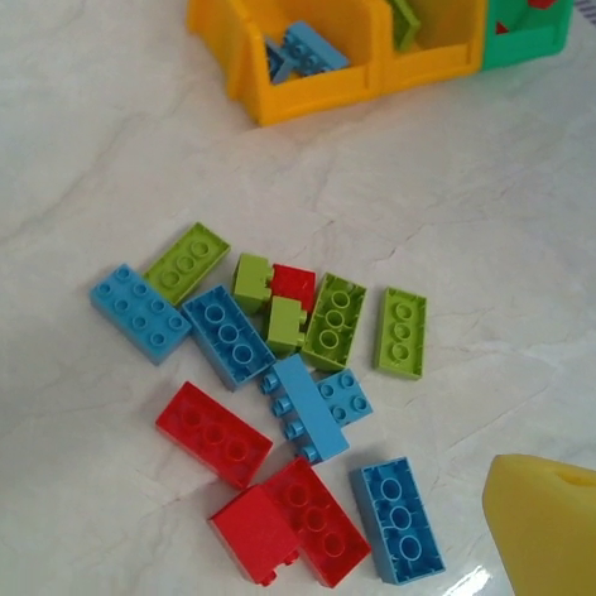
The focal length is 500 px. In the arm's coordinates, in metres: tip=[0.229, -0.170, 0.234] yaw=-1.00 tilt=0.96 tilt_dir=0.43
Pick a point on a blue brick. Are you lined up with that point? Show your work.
Blue brick: at (123, 298)
Where the gripper would land if lowered vertically: (164, 534)
Error right in the image ≈ -0.035 m
Error up in the image ≈ 0.136 m
Image right, in the arm's axes = (cos(yaw), sin(yaw)) = (cos(-1.00), sin(-1.00)) = (0.540, -0.841)
Image up, in the arm's axes = (-sin(yaw), cos(yaw)) = (0.841, 0.540)
Move = error right × image right + error up × image up = -0.035 × (0.540, -0.841) + 0.136 × (0.841, 0.540) = (0.095, 0.103) m
Target = tip + move = (0.229, -0.170) + (0.095, 0.103) = (0.324, -0.067) m
Length of the move = √(0.095² + 0.103²) = 0.140 m
Lined up (within 0.02 m)? 0.140 ≥ 0.02, so no
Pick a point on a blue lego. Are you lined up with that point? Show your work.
Blue lego: at (387, 495)
Where the gripper would land if lowered vertically: (164, 534)
Error right in the image ≈ 0.131 m
Error up in the image ≈ 0.021 m
Image right, in the arm's axes = (cos(yaw), sin(yaw)) = (cos(-1.00), sin(-1.00)) = (0.540, -0.841)
Image up, in the arm's axes = (-sin(yaw), cos(yaw)) = (0.841, 0.540)
Move = error right × image right + error up × image up = 0.131 × (0.540, -0.841) + 0.021 × (0.841, 0.540) = (0.088, -0.099) m
Target = tip + move = (0.229, -0.170) + (0.088, -0.099) = (0.317, -0.269) m
Length of the move = √(0.088² + (-0.099)²) = 0.132 m
Lined up (within 0.02 m)? 0.132 ≥ 0.02, so no
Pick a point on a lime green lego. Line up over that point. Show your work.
Lime green lego: at (184, 264)
Where the gripper would land if lowered vertically: (164, 534)
Error right in the image ≈ 0.004 m
Error up in the image ≈ 0.172 m
Image right, in the arm's axes = (cos(yaw), sin(yaw)) = (cos(-1.00), sin(-1.00)) = (0.540, -0.841)
Image up, in the arm's axes = (-sin(yaw), cos(yaw)) = (0.841, 0.540)
Move = error right × image right + error up × image up = 0.004 × (0.540, -0.841) + 0.172 × (0.841, 0.540) = (0.147, 0.090) m
Target = tip + move = (0.229, -0.170) + (0.147, 0.090) = (0.376, -0.080) m
Length of the move = √(0.147² + 0.090²) = 0.172 m
Lined up before the move (within 0.02 m)? 0.172 ≥ 0.02, so no
